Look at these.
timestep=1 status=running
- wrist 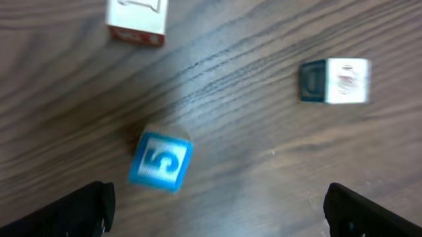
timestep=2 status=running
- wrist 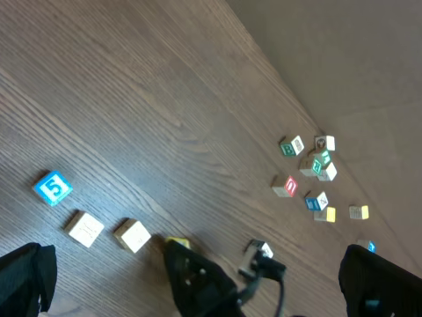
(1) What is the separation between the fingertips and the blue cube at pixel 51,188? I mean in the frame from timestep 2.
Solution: approx 0.261 metres
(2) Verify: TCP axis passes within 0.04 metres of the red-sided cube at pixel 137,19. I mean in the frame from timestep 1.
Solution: No.
